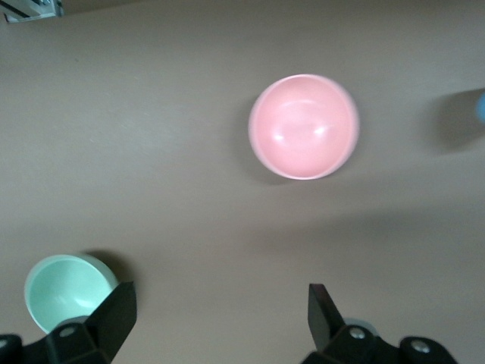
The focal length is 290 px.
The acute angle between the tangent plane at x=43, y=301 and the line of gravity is 40°.
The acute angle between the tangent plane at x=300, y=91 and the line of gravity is 46°.
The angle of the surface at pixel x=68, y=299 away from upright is 68°.
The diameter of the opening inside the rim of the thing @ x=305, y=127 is 12.9 centimetres.
